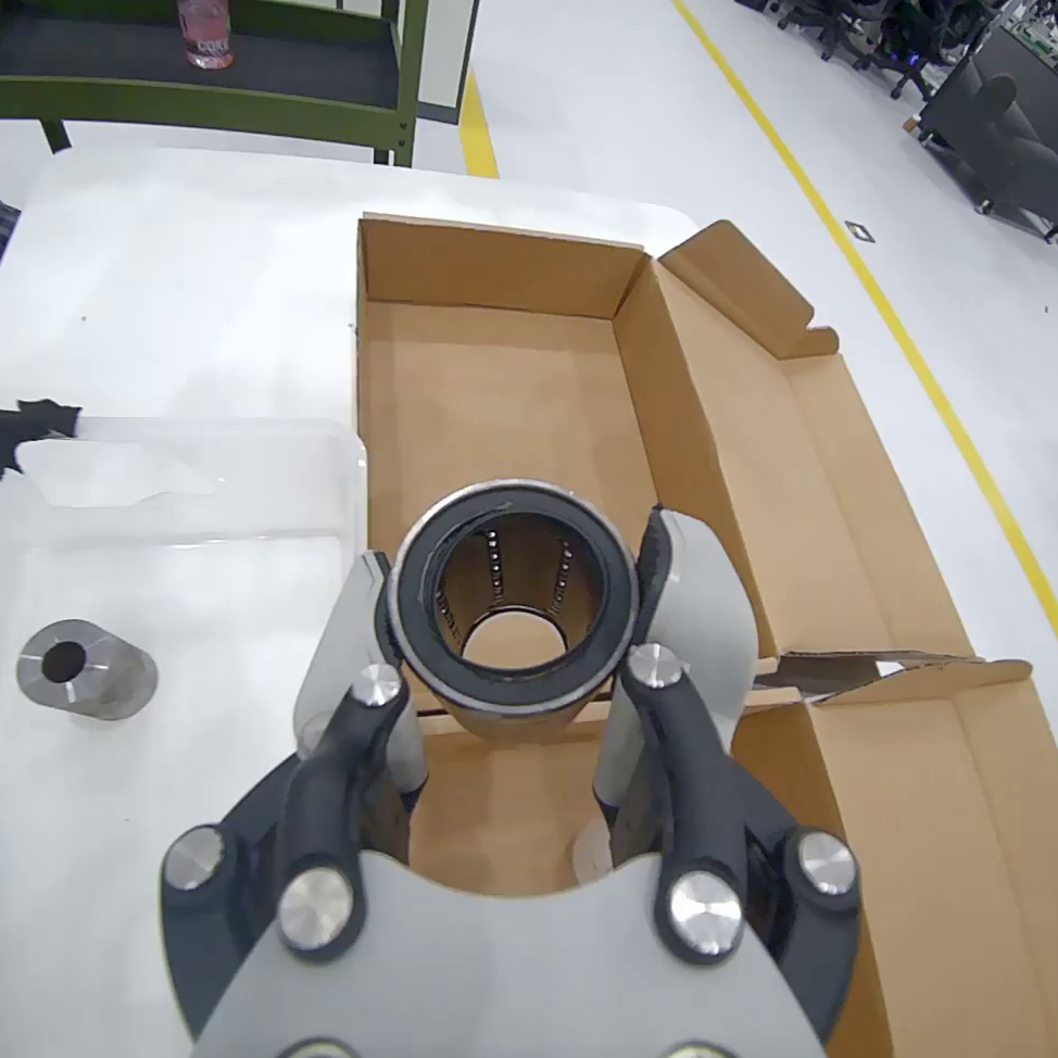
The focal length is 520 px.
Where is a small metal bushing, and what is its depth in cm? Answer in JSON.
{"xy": [71, 667], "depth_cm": 22.3}
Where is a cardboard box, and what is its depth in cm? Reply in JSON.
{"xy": [607, 372], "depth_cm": 41.6}
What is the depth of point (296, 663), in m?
0.285
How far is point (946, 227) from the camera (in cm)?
236.0
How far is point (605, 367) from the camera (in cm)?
41.8
